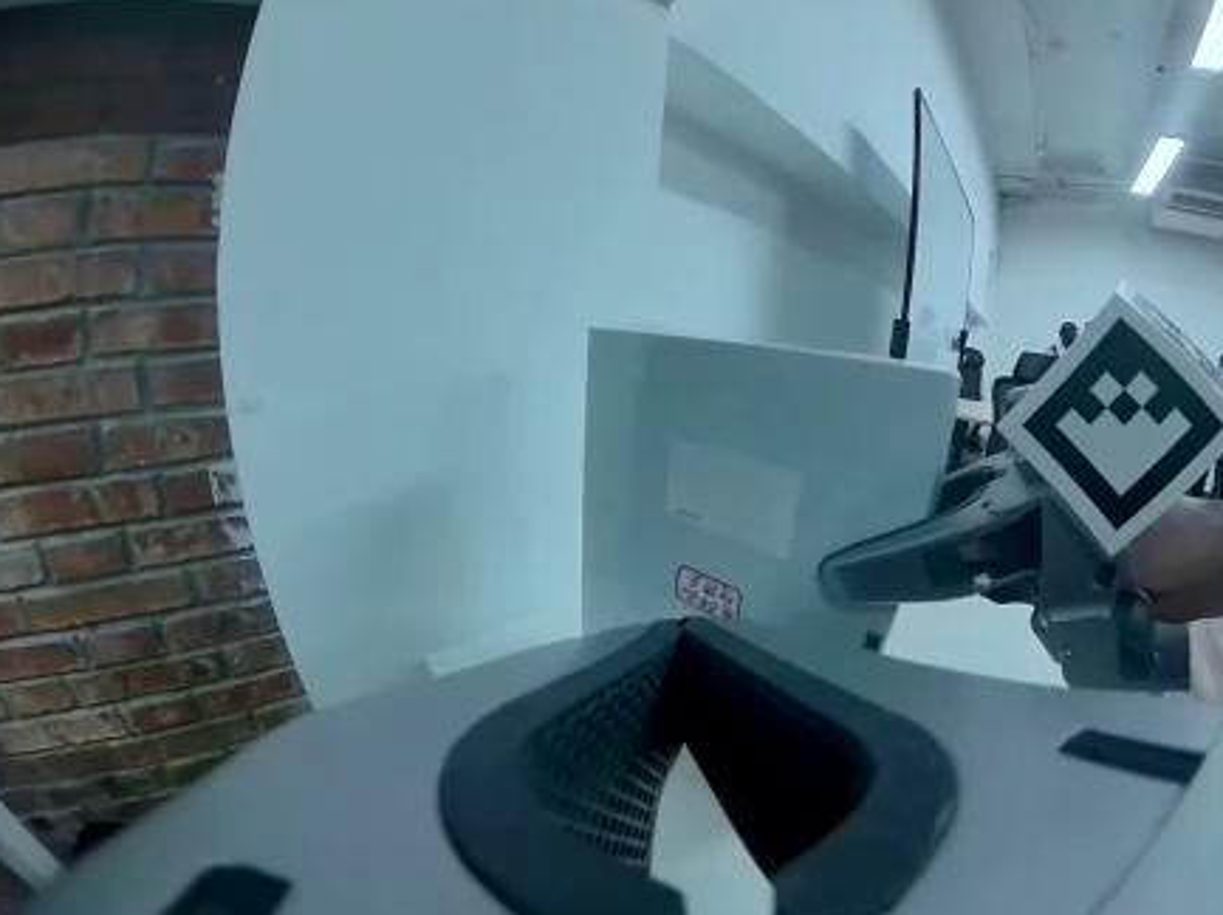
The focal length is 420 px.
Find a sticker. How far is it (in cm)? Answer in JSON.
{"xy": [730, 495], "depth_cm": 23.4}
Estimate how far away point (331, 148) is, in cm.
23.4
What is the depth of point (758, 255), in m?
0.929
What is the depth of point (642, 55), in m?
0.394
